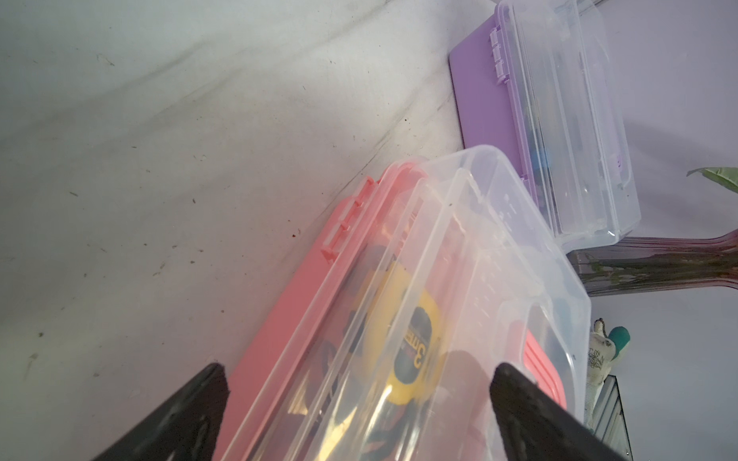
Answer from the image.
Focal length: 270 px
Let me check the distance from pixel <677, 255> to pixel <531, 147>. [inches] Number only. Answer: 12.8
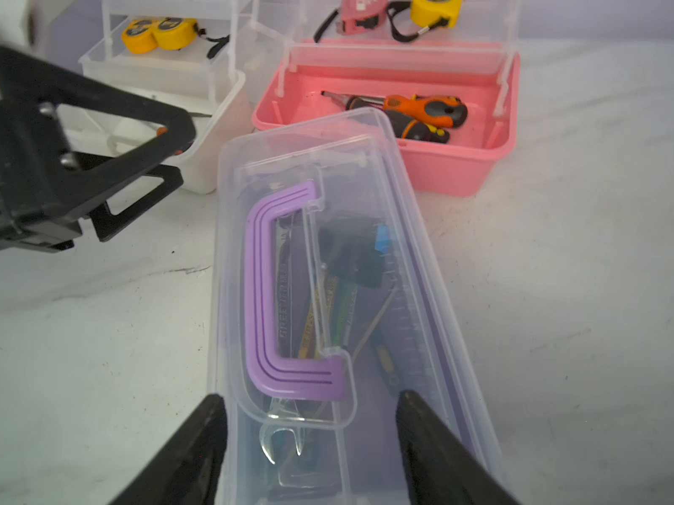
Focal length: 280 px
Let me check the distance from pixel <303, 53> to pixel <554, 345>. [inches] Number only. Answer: 15.4
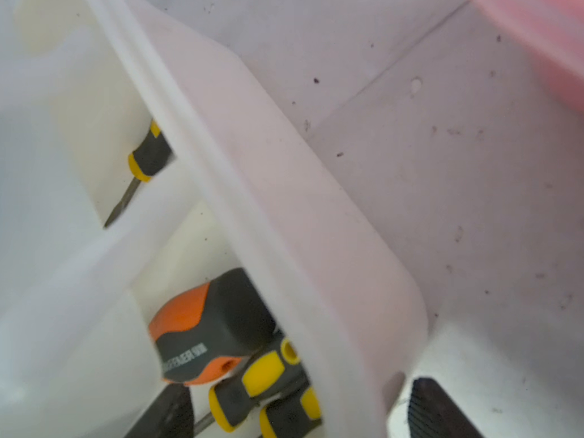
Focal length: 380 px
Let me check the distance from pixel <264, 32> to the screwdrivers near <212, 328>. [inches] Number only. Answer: 4.2
